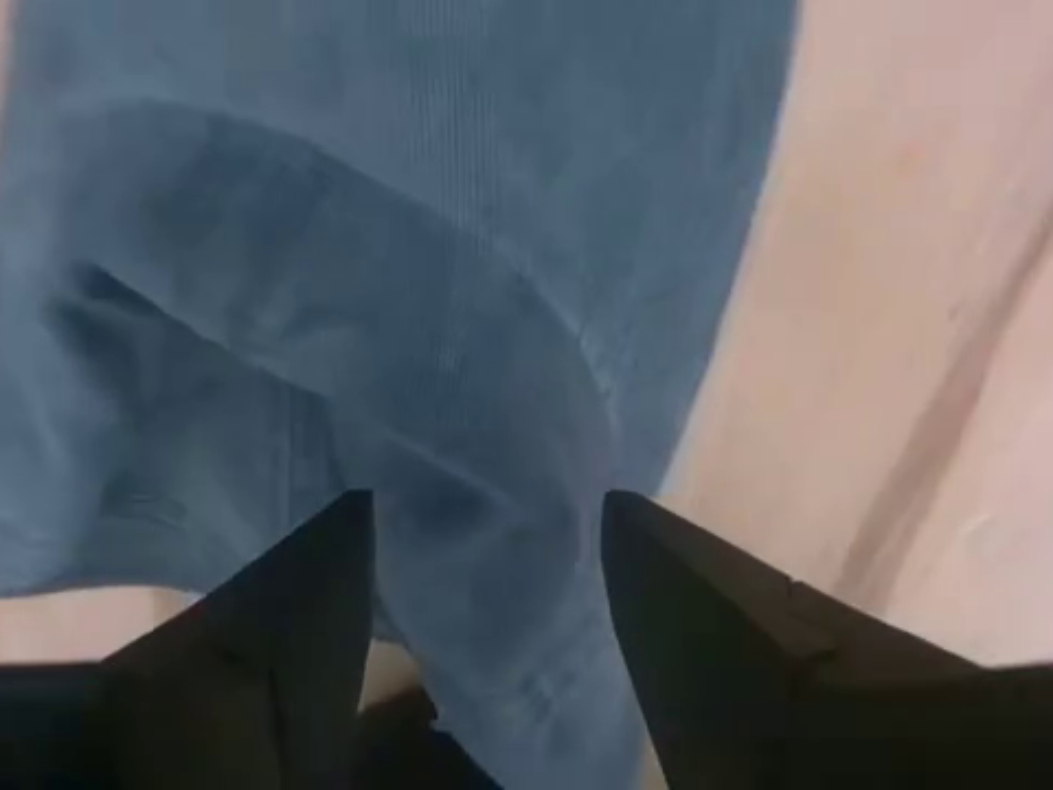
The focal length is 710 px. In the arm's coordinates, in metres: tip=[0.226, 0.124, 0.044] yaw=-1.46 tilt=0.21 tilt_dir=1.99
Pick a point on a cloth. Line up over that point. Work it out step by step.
Cloth: at (479, 494)
Going straight down, the gripper lands at: (521, 416)
Offset right in the image ≈ -0.007 m
Offset up in the image ≈ -0.017 m
Image right, in the arm's axes = (cos(yaw), sin(yaw)) = (cos(-1.46), sin(-1.46)) = (0.111, -0.994)
Image up, in the arm's axes = (-sin(yaw), cos(yaw)) = (0.994, 0.111)
Move = offset right × image right + offset up × image up = -0.007 × (0.111, -0.994) + (-0.017) × (0.994, 0.111) = (-0.018, 0.005) m
Goal = tip + move = (0.226, 0.124) + (-0.018, 0.005) = (0.208, 0.129) m
Distance to move = √((-0.018)² + 0.005²) = 0.019 m
Lined up before the move (within 0.02 m)? 0.019 < 0.02, so yes
